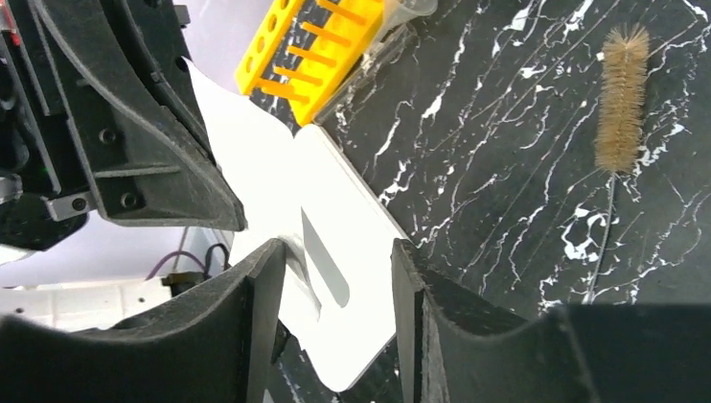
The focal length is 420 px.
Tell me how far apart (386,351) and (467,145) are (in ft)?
0.769

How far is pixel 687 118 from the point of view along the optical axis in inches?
10.47

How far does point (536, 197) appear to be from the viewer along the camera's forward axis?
0.338 meters

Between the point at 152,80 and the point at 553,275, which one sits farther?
the point at 553,275

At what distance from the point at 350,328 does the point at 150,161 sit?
0.351 meters

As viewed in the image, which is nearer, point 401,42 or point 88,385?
point 88,385

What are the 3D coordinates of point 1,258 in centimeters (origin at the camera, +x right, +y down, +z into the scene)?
(-25.8, 4.1, 30.1)

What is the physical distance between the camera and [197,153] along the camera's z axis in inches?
6.22

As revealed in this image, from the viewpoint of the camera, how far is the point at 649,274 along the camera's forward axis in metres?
0.278

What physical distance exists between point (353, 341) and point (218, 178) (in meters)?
0.363

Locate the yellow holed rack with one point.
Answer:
(309, 30)

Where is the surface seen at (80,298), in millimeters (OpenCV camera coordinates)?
(-315, 112, 475)

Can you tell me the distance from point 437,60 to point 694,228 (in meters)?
0.260

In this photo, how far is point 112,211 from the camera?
183 mm

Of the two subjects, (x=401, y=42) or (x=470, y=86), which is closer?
(x=470, y=86)

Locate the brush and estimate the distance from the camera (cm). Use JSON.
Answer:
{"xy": [622, 97], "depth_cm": 27.6}

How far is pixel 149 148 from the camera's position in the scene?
174 millimetres

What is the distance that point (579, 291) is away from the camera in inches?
12.22

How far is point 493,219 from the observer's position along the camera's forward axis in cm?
36.6
